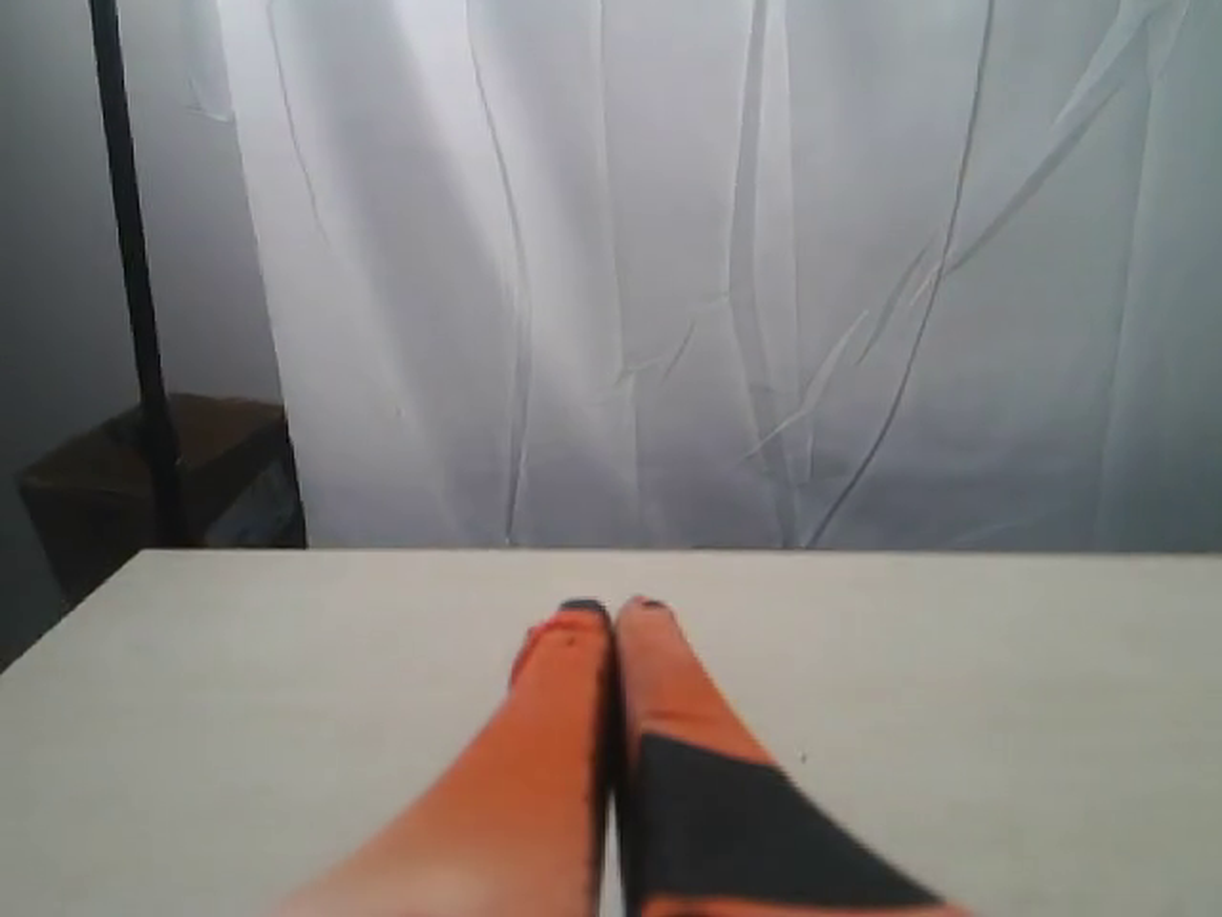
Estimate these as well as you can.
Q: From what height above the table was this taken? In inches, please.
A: 13.7 inches.
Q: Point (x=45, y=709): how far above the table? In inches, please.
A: 0.0 inches.
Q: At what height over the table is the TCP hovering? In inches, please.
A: 10.9 inches.
